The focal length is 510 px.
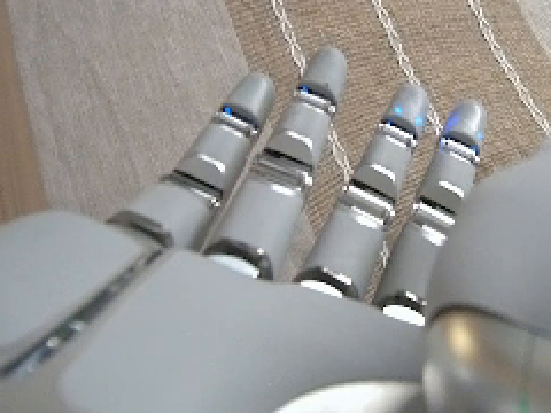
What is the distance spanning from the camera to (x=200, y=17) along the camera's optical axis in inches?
22.97

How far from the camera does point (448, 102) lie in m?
0.523

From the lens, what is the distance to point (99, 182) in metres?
0.553

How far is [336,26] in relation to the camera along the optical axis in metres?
0.561

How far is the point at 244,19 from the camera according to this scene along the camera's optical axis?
0.577 meters

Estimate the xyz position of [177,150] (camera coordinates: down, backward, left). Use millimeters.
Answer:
(-55, -552, 92)

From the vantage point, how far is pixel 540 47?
0.527m

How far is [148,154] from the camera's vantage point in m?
0.554

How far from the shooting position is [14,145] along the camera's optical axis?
0.525 m

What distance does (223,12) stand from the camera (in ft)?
1.907
